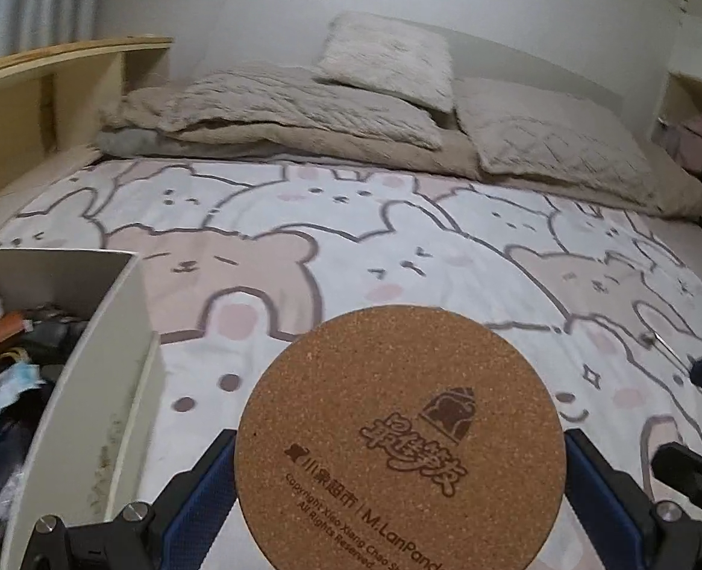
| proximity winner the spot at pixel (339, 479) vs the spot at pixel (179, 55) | The spot at pixel (339, 479). |
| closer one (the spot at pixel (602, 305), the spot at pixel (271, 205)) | The spot at pixel (602, 305). |
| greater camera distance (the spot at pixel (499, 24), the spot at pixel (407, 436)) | The spot at pixel (499, 24). |
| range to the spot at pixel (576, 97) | 101.3 cm. |
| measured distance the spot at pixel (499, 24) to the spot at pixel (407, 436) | 139.2 cm. |
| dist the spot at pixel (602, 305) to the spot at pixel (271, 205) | 53.9 cm. |
